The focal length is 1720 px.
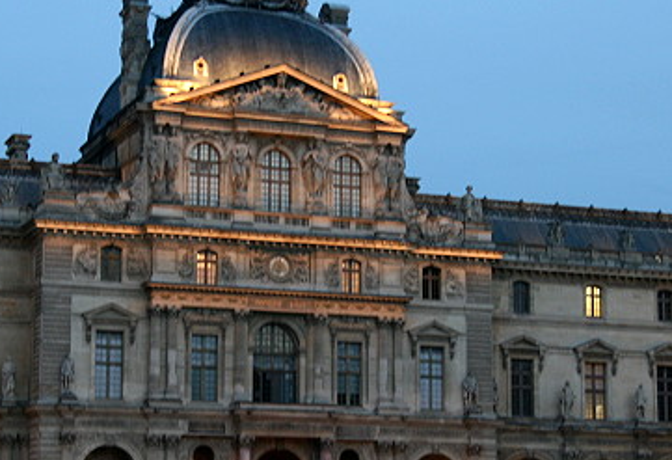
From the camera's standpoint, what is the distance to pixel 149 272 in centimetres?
7305

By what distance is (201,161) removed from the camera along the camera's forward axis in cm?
7465

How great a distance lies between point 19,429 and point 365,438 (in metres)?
14.9

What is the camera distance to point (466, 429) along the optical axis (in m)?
76.7

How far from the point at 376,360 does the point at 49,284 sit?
14764mm

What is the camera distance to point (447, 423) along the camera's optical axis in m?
76.1

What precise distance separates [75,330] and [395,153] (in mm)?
16561

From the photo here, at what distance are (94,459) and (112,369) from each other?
390cm

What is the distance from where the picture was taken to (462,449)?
76591 mm

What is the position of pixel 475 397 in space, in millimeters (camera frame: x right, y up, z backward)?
(6269, -7520, -77129)

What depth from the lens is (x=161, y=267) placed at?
72.8m

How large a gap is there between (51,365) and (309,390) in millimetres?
11207

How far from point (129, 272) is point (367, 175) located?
11686mm

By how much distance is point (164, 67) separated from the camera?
7572 cm

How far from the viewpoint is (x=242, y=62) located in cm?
7692

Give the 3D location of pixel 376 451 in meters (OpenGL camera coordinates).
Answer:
(1.80, -9.71, -75.15)

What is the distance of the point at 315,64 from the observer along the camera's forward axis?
257 feet

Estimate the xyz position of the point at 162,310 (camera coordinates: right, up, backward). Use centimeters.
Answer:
(-731, -338, -7250)
